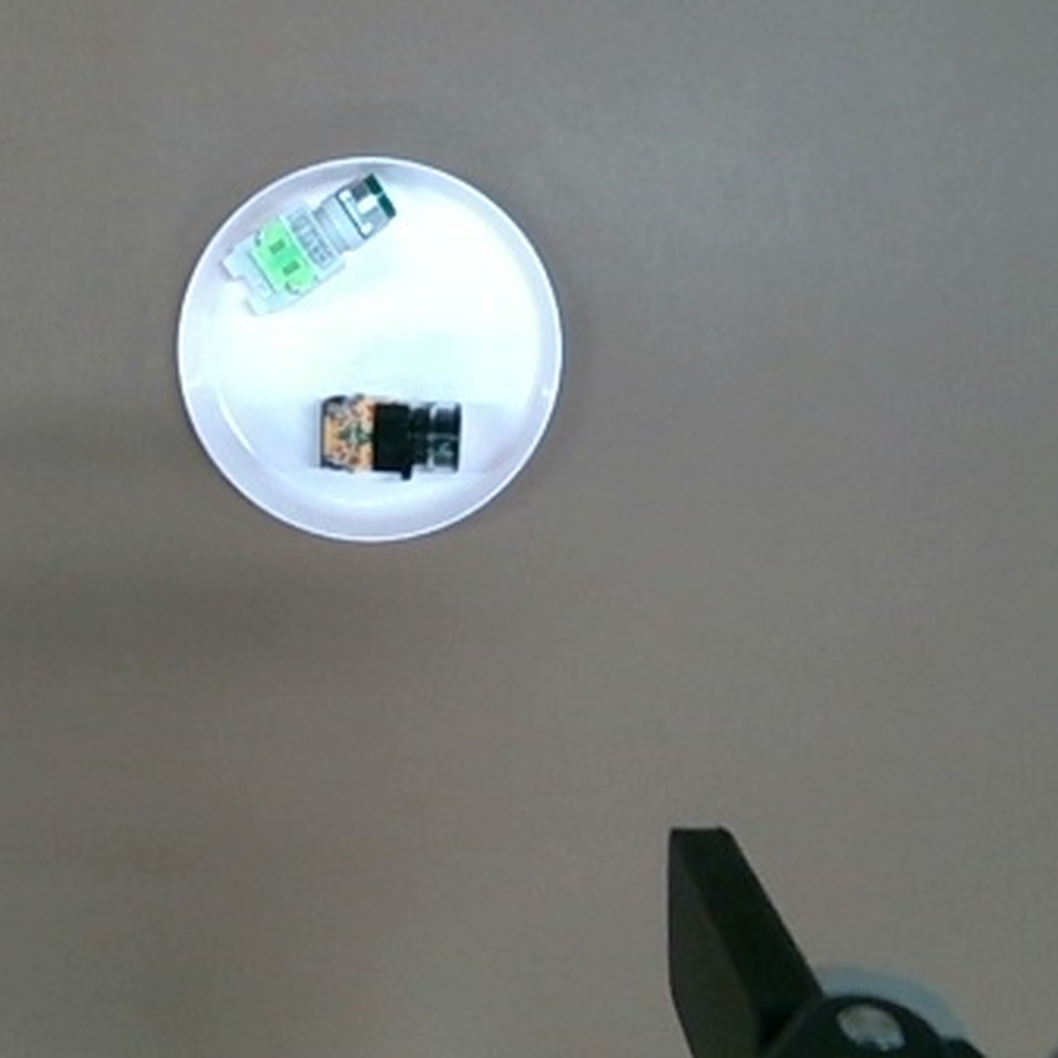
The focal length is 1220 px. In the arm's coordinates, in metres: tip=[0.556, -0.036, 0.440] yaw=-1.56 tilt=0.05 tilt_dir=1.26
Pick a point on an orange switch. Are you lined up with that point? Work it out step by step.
Orange switch: at (390, 437)
Going straight down, the gripper lands at: (403, 451)
Offset right in the picture ≈ -0.006 m
Offset up in the picture ≈ 0.006 m
Picture right, in the arm's axes = (cos(yaw), sin(yaw)) = (cos(-1.56), sin(-1.56)) = (0.011, -1.000)
Picture up, in the arm's axes = (-sin(yaw), cos(yaw)) = (1.000, 0.011)
Move = offset right * picture right + offset up * picture up = -0.006 * (0.011, -1.000) + 0.006 * (1.000, 0.011) = (0.006, 0.006) m
Goal = tip + move = (0.556, -0.036) + (0.006, 0.006) = (0.562, -0.030) m
Length of the move = sqrt(0.006^2 + 0.006^2) = 0.008 m
Lined up (within 0.02 m)? 0.008 < 0.02, so yes
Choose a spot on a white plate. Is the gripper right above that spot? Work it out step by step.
White plate: at (516, 384)
Going straight down, the gripper lands at: (403, 451)
Offset right in the picture ≈ 0.054 m
Offset up in the picture ≈ 0.030 m
Picture right, in the arm's axes = (cos(yaw), sin(yaw)) = (cos(-1.56), sin(-1.56)) = (0.011, -1.000)
Picture up, in the arm's axes = (-sin(yaw), cos(yaw)) = (1.000, 0.011)
Move = offset right * picture right + offset up * picture up = 0.054 * (0.011, -1.000) + 0.030 * (1.000, 0.011) = (0.031, -0.054) m
Goal = tip + move = (0.556, -0.036) + (0.031, -0.054) = (0.587, -0.090) m
Length of the move = sqrt(0.031^2 + (-0.054)^2) = 0.062 m
Lined up (within 0.02 m)? 0.062 >= 0.02, so no
